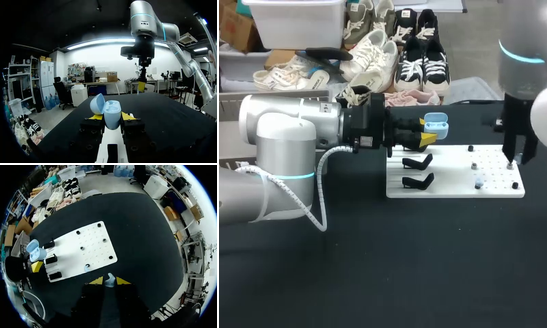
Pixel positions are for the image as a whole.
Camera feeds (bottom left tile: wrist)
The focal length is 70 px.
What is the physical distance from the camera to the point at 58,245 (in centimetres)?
22.4

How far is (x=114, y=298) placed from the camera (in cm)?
22.4

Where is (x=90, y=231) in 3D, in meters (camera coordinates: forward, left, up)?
(0.243, 0.068, 0.067)

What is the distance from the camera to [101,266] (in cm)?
22.9

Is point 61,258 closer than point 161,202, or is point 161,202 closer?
point 61,258

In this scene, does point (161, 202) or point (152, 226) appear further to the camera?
point (161, 202)

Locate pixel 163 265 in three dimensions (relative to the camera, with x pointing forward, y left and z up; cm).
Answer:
(26.0, -24.7, -6.9)

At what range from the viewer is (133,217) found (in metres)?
0.280

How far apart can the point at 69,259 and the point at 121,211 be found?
0.286 m

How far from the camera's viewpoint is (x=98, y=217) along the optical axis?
0.868 ft

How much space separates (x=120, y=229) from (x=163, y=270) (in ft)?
0.895

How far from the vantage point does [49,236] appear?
0.768 ft

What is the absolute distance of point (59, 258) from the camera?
21.8 cm

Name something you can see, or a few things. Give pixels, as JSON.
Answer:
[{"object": "tiny earbud", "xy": [109, 279]}]

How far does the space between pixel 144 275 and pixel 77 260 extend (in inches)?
9.97

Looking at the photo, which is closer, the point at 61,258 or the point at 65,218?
the point at 61,258

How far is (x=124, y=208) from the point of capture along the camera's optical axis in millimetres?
284

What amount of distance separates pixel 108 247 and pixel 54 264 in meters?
0.221
